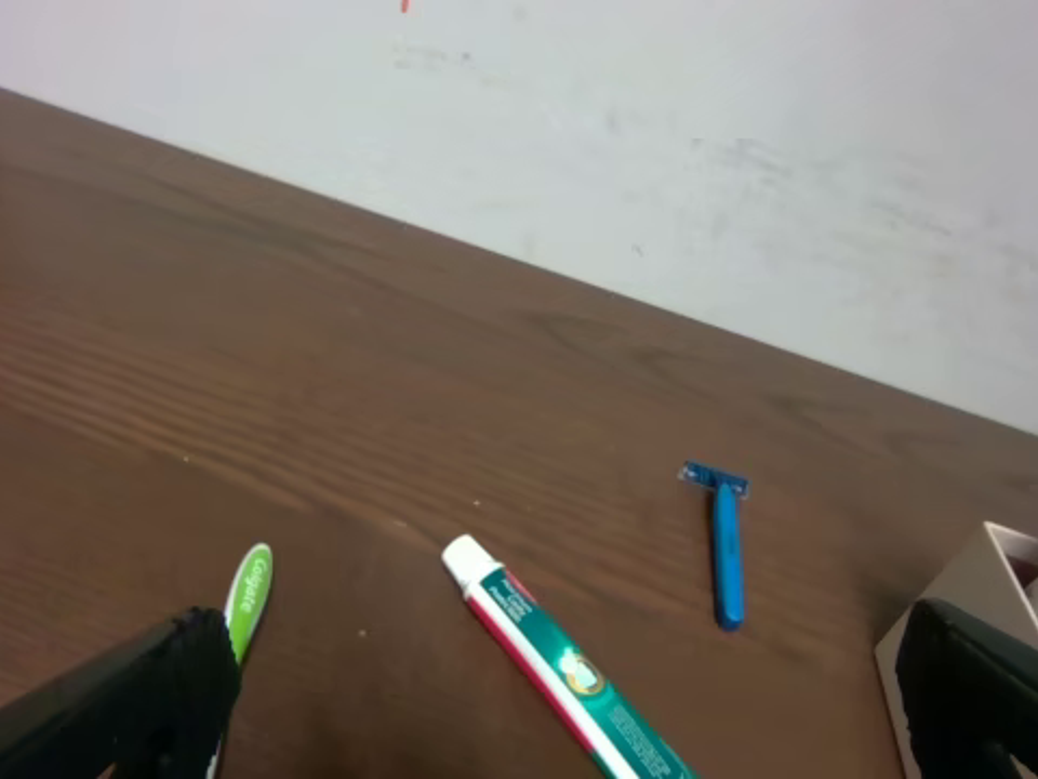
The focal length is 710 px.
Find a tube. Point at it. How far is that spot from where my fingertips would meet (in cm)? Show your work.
Where the fingertips would meet: pixel (544, 640), depth ≈ 9.5 cm
Tube: pixel (610, 728), depth ≈ 25.4 cm
Forward = object depth − fingertip depth = 25.4 − 9.5 = 15.9 cm
Right of the fingertips ≈ 2.3 cm
Down from the fingertips ≈ 8.9 cm
Total distance = √(forward² + right² + down²) = √(15.9² + 2.3² + 8.9²) = 18.4 cm
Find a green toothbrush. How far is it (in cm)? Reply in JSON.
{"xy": [249, 591], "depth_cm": 26.2}
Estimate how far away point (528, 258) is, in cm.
61.2
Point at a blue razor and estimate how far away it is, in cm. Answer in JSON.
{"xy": [729, 485], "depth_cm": 40.6}
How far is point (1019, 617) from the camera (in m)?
0.26
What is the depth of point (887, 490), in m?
0.48
